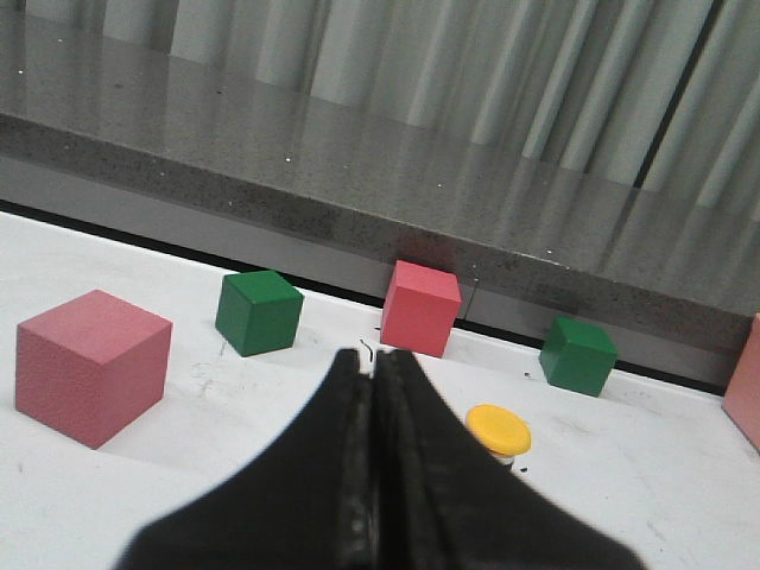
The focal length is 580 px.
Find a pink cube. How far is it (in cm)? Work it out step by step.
Pixel: (90, 367)
Endpoints: (17, 333), (161, 398)
Size in pixels = sqrt((161 - 17)**2 + (398 - 333)**2) = 158 px
True size ~ 9.4 cm
Distance from the camera = focal length * true size / size in pixels = 580 * 9.4 / 158 = 34.5 cm
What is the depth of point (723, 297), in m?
0.611
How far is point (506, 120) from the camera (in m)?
1.165
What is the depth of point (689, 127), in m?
1.140
